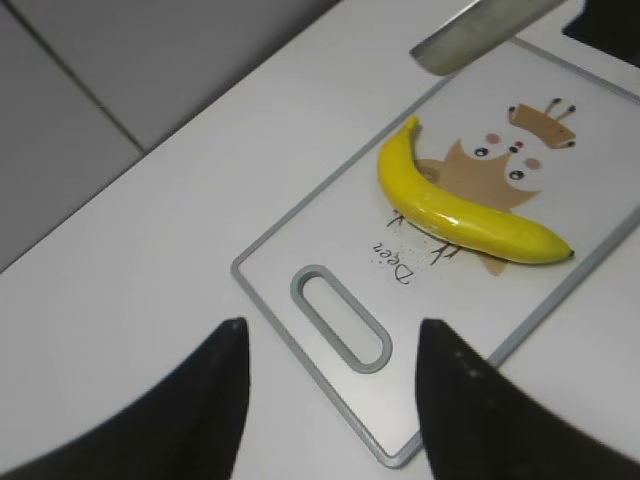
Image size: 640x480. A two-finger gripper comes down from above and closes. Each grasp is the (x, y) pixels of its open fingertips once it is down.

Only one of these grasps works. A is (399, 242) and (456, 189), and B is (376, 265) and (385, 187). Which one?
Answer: A

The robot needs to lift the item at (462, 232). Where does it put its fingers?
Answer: [[418, 252], [446, 184]]

